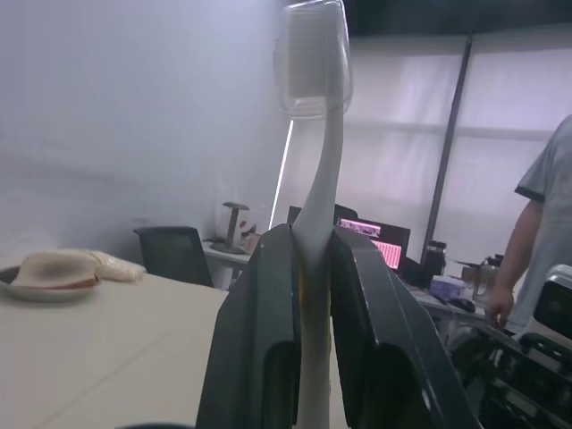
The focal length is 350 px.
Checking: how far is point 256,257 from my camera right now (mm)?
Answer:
Approx. 77 mm
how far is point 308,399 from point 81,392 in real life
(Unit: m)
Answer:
Approx. 0.34 m
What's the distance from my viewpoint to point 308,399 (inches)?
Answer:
Approx. 4 in
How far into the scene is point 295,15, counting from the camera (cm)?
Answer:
Approx. 11 cm
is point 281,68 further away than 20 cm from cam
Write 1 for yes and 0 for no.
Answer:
0
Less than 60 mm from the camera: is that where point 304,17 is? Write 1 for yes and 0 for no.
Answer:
0
